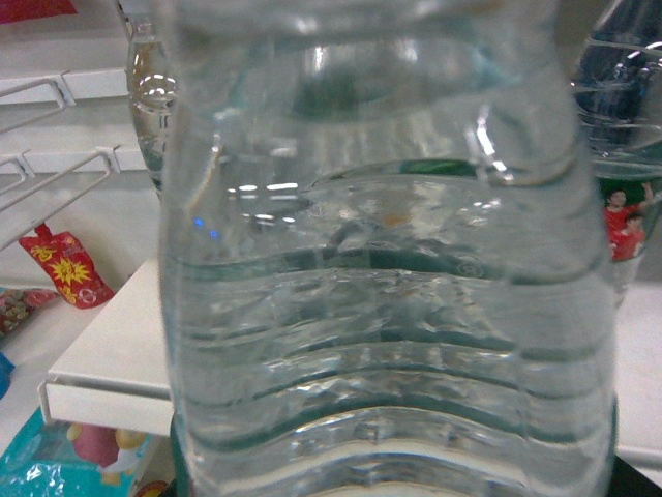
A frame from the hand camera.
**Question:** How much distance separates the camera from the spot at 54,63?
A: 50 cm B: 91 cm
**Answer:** A

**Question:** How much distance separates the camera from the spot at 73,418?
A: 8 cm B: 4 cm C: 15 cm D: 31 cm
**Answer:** D

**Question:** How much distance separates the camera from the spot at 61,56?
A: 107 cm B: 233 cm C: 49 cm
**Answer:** C

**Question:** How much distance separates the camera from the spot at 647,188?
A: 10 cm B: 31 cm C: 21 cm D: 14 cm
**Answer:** C

